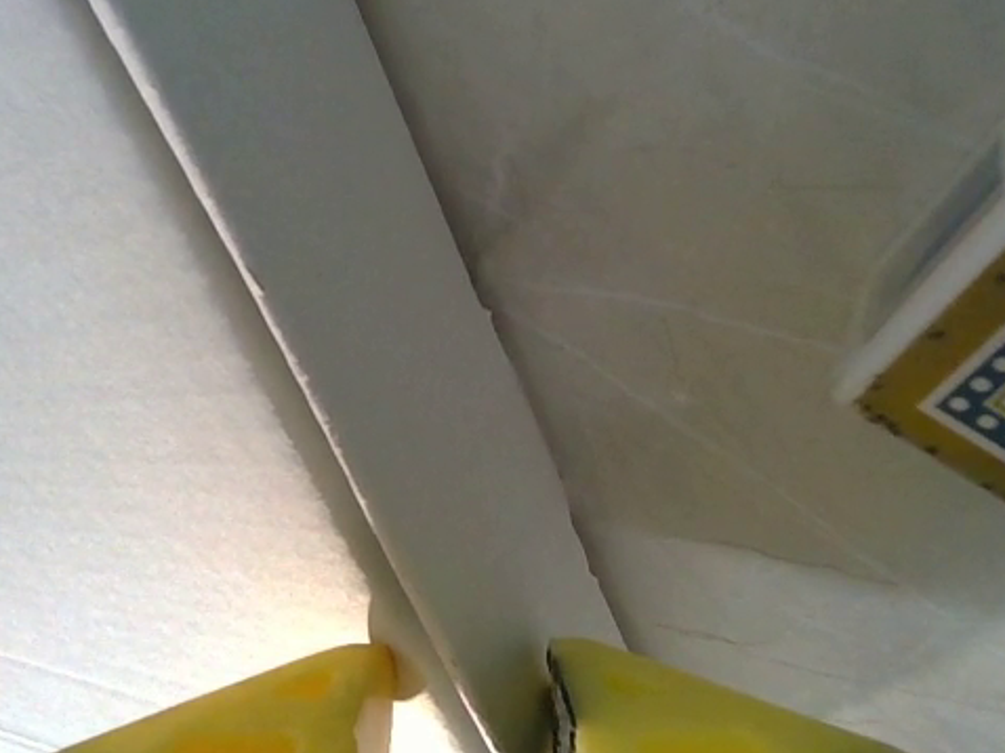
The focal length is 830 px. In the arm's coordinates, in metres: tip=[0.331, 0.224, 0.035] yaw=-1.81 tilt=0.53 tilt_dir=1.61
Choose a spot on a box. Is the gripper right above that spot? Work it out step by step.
Box: at (995, 356)
Spot straight below the gripper: (464, 680)
Error right in the image: about 0.036 m
Error up in the image: about 0.053 m
Image right, in the arm's axes = (cos(yaw), sin(yaw)) = (cos(-1.81), sin(-1.81)) = (-0.237, -0.972)
Image up, in the arm's axes = (-sin(yaw), cos(yaw)) = (0.972, -0.237)
Move = error right * image right + error up * image up = 0.036 * (-0.237, -0.972) + 0.053 * (0.972, -0.237) = (0.043, -0.048) m
Goal = tip + move = (0.331, 0.224) + (0.043, -0.048) = (0.374, 0.176) m
Distance to move = sqrt(0.043^2 + (-0.048)^2) = 0.064 m
Lined up (within 0.02 m)? 0.064 >= 0.02, so no
